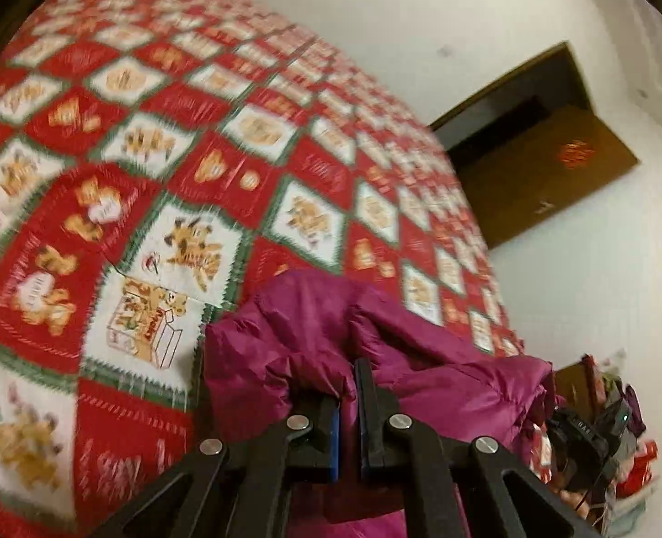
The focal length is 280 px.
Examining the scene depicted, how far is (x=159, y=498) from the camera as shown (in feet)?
0.127

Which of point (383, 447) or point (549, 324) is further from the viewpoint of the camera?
point (549, 324)

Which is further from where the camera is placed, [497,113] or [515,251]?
[497,113]

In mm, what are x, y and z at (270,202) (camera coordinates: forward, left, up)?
(237, 53, 58)

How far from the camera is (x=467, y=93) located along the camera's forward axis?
1.698 metres

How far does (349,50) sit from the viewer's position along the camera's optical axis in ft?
4.845

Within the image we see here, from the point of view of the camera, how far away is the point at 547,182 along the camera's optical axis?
174.9cm

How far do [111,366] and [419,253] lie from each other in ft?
1.255

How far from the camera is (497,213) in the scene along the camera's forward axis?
2114mm

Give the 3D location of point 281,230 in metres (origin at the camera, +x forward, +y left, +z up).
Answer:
(0.232, 0.041, 0.032)

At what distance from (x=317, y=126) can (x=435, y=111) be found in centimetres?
203.0

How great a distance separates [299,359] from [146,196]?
0.157 meters

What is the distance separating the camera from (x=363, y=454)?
63 mm

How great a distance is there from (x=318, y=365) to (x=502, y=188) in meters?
2.669

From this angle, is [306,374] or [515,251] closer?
[306,374]

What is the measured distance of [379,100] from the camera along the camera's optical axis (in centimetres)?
75.7

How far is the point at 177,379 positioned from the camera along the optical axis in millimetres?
127
